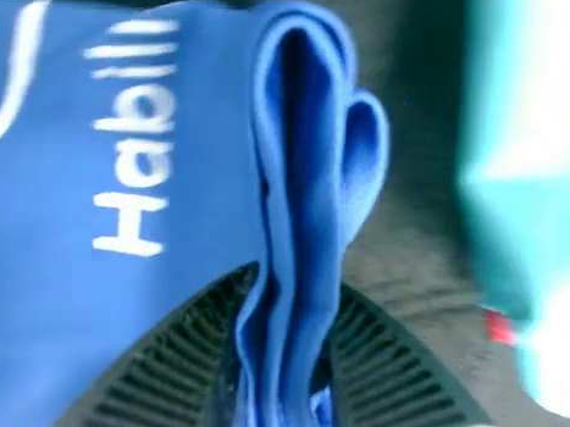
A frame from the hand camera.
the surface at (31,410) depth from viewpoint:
19 cm
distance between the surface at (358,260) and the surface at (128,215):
7 cm
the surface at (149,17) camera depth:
15 cm
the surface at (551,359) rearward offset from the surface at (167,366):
2 cm
